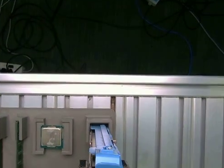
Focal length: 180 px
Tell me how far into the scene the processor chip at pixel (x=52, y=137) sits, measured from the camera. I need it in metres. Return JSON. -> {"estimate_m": 0.291}
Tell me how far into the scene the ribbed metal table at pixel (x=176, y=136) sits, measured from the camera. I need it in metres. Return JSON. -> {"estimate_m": 0.313}
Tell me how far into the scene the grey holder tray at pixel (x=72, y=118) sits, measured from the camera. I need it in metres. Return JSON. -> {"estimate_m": 0.302}
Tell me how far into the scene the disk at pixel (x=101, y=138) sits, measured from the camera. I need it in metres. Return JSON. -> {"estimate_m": 0.183}
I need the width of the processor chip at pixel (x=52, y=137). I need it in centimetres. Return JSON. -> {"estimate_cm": 3.5}
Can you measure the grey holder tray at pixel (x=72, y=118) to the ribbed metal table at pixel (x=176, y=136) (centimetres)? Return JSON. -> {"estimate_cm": 18.4}
